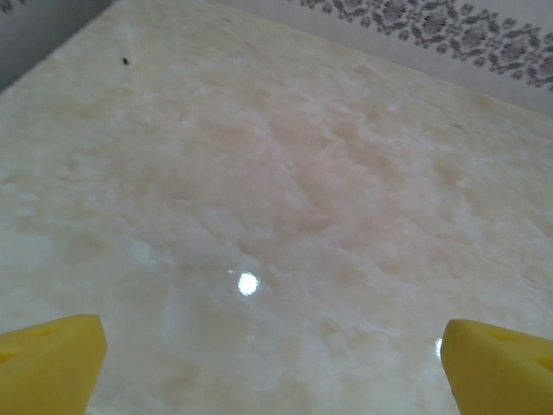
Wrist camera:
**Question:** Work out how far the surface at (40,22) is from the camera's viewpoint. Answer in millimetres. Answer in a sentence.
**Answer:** The surface at (40,22) appears at a camera distance of 400 millimeters.

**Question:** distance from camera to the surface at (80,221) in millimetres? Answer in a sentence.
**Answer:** The photo places the surface at (80,221) at a depth of 280 millimeters.

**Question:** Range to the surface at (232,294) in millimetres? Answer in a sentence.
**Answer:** From where the picture was taken, the surface at (232,294) is about 271 millimeters away.

